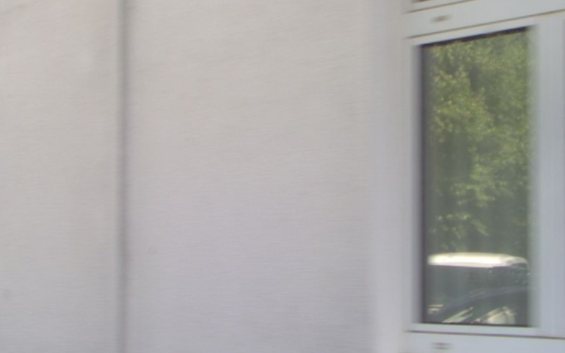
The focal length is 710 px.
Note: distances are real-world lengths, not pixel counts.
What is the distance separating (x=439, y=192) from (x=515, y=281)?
512 mm

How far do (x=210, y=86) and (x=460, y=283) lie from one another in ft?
4.76

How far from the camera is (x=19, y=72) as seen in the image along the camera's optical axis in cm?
350

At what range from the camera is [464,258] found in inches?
132

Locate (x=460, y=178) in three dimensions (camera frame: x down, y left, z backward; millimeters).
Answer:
(15, -829, -3419)

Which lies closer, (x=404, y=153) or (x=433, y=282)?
(x=404, y=153)

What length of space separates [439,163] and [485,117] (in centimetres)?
28

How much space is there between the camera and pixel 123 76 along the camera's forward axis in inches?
126

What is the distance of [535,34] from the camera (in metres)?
2.99

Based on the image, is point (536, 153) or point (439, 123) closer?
point (536, 153)

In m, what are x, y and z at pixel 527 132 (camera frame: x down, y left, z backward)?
(-0.18, -1.09, -3.33)

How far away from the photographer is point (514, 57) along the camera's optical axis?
11.1ft

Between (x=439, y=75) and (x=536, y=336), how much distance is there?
131 centimetres

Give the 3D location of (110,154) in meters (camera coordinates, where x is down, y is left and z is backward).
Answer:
(-0.09, 0.78, -3.17)

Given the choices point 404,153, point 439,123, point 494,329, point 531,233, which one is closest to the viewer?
point 494,329

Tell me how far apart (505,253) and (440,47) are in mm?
950

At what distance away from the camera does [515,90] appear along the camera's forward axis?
336cm

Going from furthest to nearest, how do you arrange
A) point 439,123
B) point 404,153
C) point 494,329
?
point 439,123 → point 404,153 → point 494,329

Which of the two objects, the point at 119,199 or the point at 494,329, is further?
the point at 119,199

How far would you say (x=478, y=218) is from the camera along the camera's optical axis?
10.9 ft

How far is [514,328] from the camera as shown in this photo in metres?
3.20

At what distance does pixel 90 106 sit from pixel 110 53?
0.25 m

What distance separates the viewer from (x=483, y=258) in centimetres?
331
